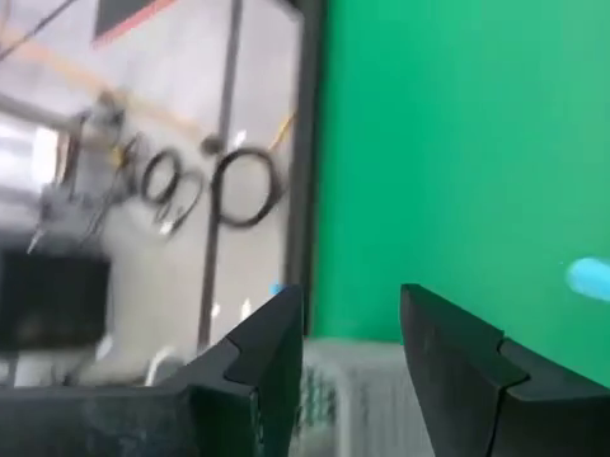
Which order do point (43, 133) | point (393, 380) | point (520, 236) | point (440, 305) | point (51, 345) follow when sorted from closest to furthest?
point (440, 305), point (393, 380), point (520, 236), point (51, 345), point (43, 133)

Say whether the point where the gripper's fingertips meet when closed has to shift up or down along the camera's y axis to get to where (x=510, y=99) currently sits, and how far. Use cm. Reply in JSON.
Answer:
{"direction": "up", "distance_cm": 10.7}

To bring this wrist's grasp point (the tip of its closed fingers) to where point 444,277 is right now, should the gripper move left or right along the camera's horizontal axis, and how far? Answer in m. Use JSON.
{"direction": "right", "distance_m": 0.081}

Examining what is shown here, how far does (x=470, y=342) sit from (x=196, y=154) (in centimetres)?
186.4

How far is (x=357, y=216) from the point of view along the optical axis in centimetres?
33.3

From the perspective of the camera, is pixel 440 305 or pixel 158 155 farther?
pixel 158 155

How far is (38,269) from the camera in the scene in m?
1.860

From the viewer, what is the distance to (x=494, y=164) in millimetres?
270

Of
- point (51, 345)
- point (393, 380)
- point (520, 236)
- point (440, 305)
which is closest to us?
point (440, 305)

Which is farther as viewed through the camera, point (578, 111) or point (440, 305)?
point (578, 111)

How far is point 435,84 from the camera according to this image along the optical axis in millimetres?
309

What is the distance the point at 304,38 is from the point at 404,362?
0.303 meters

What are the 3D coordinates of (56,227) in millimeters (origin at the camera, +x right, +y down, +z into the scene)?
(-1460, -3, 2472)

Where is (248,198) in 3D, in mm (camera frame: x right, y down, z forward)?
(-202, -107, 1500)

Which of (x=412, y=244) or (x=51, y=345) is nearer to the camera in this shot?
(x=412, y=244)

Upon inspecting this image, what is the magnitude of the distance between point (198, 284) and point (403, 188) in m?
1.485

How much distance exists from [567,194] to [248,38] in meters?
1.742

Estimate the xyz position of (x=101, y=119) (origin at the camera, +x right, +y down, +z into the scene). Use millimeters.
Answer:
(-1196, -638, 2464)

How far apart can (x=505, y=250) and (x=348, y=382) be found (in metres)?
0.148

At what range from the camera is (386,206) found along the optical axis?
31.7cm

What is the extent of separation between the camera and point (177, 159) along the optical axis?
6.294 feet

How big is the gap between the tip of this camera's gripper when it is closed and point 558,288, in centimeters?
18.4

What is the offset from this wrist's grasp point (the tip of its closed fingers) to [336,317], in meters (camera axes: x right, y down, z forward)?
(0.010, 0.052, 0.220)

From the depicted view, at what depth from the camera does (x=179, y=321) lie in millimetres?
1726

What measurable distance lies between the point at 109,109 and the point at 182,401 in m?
2.720

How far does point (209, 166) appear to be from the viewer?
5.772 ft

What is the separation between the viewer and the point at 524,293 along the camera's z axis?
245 mm
